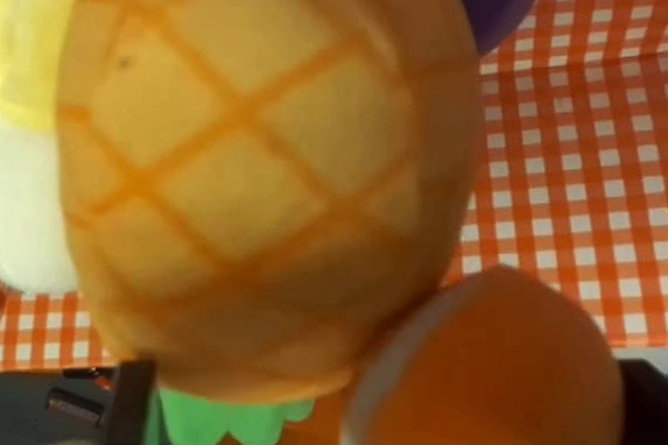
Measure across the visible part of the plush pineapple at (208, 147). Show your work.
Physical span ≈ 7.2 cm
Edge pixels: (60, 147), (480, 147)
Span in pixels = 480 - 60 = 420 px
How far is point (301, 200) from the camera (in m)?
0.134
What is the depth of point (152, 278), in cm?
14.5
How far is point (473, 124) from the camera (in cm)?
14.4
